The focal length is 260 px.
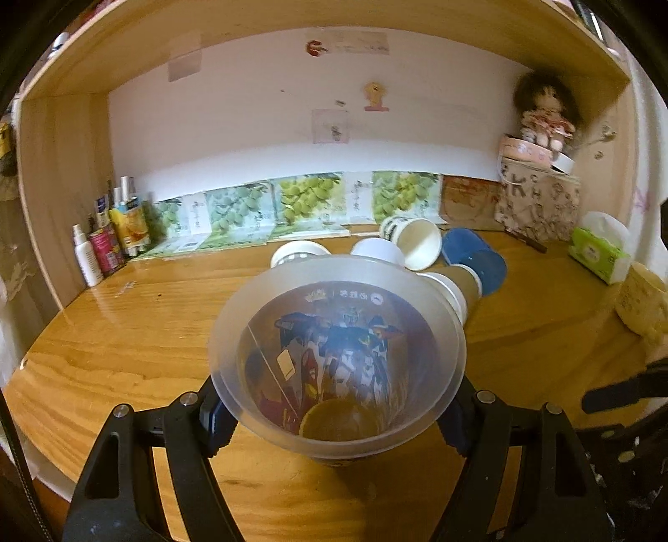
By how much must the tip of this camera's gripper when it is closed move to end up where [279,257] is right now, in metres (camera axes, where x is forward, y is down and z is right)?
(0.127, -0.056, -0.055)

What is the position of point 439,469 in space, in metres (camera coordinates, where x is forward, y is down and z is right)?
(0.122, 0.124, 0.068)

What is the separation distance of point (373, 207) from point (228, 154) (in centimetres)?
32.8

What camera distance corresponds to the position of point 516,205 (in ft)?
1.426

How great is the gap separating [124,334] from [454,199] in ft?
2.169

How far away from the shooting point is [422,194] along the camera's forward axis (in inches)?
20.29

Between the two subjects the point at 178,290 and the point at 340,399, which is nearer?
the point at 340,399

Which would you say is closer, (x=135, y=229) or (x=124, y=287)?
(x=124, y=287)

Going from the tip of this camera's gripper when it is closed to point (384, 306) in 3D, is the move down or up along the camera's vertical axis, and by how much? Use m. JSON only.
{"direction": "up", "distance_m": 0.023}

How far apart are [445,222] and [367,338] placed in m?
0.468

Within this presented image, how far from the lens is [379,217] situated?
0.538m

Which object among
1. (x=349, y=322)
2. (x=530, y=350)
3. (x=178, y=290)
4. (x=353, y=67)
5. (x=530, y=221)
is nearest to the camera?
(x=349, y=322)

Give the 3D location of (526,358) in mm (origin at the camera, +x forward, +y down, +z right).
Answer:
(188, 77, 185)

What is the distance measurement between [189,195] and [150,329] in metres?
0.358

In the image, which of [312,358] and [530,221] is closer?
[312,358]

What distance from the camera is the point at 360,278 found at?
4.56 inches

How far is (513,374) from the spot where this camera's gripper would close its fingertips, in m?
0.175

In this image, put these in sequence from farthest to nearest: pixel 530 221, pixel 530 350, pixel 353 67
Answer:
pixel 530 221 → pixel 353 67 → pixel 530 350

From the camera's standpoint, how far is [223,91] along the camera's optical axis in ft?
1.255

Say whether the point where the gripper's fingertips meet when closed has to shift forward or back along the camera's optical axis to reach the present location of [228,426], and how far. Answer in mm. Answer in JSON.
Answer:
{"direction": "back", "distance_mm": 58}

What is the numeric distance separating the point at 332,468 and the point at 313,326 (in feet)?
0.328

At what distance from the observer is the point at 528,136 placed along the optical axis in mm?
377

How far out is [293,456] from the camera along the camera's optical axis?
0.140 metres

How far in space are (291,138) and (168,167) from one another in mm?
291

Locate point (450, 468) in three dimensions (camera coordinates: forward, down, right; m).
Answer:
(0.121, 0.124, 0.076)

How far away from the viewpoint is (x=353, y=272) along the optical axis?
11.8 centimetres

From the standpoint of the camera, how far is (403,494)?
0.111 metres
